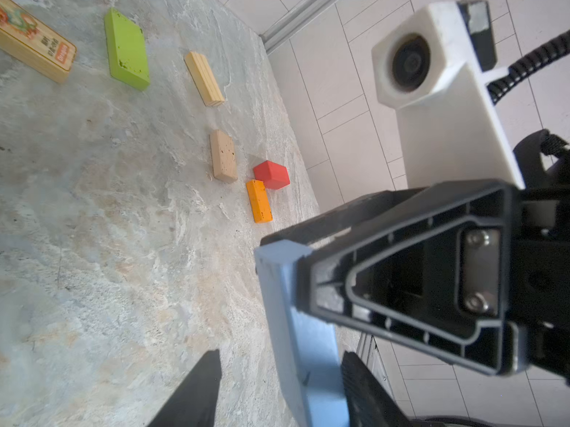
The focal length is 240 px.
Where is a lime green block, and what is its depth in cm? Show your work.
Position in the image: (128, 69)
Opposite edges: (122, 14), (131, 85)
Size in the image = √((131 - 122)² + (85 - 14)²) = 72 px
Real size ≈ 6.6 cm
Distance from the camera = focal length · real size / size in the image = 240 · 6.6 / 72 = 22.0 cm
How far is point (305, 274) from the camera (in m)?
0.071
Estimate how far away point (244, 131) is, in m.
0.400
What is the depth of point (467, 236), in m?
0.090
